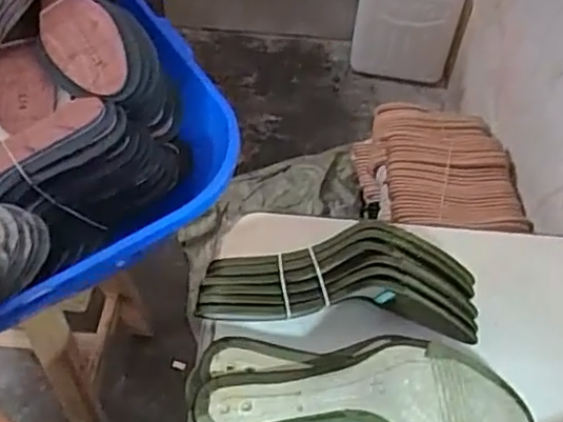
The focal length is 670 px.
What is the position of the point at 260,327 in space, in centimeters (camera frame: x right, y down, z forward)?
(-1.9, 10.4, 60.3)

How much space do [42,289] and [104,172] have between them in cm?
15.8

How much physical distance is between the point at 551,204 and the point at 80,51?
831 mm

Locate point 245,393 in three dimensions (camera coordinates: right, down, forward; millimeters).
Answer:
(-28, 143, 535)

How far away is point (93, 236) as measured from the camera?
0.771 metres

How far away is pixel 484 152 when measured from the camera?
4.420 feet

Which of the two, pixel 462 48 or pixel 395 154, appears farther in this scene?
pixel 462 48

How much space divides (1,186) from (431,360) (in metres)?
0.438

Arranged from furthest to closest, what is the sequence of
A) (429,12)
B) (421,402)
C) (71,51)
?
(429,12) > (71,51) > (421,402)

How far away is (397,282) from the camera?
548 millimetres

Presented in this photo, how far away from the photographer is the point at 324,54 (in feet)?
6.564

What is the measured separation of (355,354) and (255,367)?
0.269ft

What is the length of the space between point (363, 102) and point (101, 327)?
1.125 meters

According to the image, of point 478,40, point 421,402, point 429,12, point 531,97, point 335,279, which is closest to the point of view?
point 421,402

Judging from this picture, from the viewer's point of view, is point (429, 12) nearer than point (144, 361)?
No

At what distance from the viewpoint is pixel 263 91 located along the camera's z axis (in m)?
1.875

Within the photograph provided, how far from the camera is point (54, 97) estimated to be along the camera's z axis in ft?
2.399

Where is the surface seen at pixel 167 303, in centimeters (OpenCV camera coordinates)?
(-25.3, 20.6, 150.0)

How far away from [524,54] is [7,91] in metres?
1.031

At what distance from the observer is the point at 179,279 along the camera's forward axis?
1.509 metres

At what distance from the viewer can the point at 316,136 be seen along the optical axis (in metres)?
1.801

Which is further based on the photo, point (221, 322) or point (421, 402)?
point (221, 322)

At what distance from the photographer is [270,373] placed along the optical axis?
1.798ft
